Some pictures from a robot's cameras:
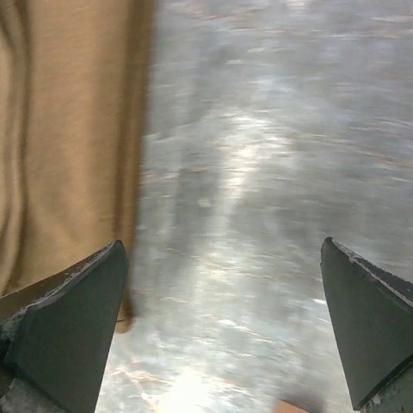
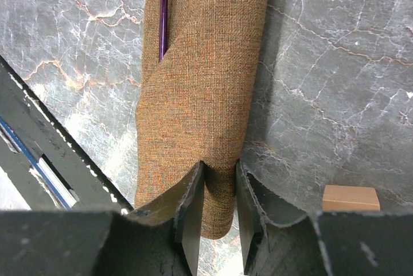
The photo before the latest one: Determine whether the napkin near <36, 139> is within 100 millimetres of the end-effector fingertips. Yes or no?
No
